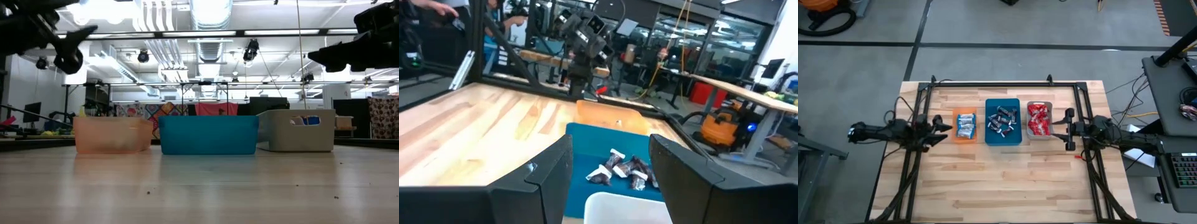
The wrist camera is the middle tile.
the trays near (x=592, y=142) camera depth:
0.439 meters
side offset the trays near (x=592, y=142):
0.021 meters to the left
